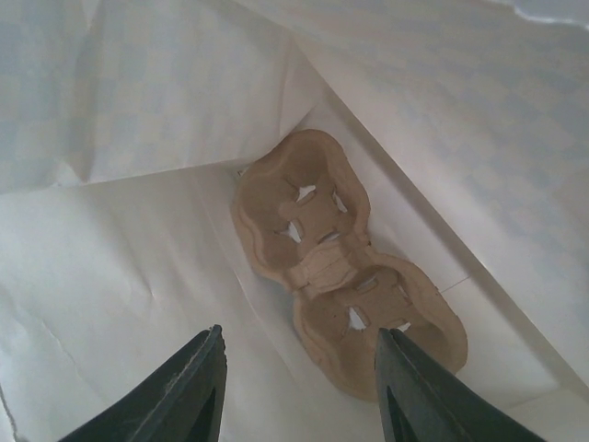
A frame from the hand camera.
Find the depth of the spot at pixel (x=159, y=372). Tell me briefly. The depth of the spot at pixel (x=159, y=372) is 7.0 centimetres.
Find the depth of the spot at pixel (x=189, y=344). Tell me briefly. The depth of the spot at pixel (x=189, y=344) is 8.3 centimetres.
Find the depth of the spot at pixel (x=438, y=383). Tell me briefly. The depth of the spot at pixel (x=438, y=383) is 6.5 centimetres.
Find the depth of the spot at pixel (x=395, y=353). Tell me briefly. The depth of the spot at pixel (x=395, y=353) is 8.2 centimetres.
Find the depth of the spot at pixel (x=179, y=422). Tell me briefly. The depth of the spot at pixel (x=179, y=422) is 6.7 centimetres.
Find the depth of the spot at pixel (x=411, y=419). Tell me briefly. The depth of the spot at pixel (x=411, y=419) is 7.4 centimetres.
